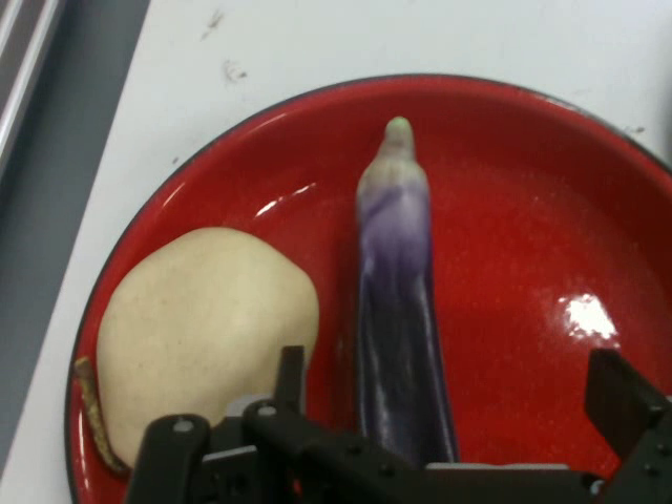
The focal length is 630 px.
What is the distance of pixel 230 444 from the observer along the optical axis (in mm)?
125

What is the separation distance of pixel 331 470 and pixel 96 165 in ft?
0.866

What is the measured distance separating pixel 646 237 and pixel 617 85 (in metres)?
0.084

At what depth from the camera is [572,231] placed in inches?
10.10

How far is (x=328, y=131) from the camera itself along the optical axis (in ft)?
0.916

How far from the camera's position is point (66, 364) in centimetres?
27.6

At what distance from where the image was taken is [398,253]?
0.239 m

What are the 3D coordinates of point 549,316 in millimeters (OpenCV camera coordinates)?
(82, 25, 247)

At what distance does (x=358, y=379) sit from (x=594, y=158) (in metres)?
0.125

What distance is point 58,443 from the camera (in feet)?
0.861

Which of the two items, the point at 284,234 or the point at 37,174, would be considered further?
the point at 37,174

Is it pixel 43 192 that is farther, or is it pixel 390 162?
pixel 43 192

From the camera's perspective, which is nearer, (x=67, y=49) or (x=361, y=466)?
(x=361, y=466)

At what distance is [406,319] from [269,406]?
107 millimetres

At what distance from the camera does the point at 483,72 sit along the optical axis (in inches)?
11.86

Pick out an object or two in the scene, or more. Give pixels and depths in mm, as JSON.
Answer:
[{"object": "red plate", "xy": [525, 198], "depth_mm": 266}]

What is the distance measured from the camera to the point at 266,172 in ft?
0.925

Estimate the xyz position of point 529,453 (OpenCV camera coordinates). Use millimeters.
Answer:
(69, 72, 229)
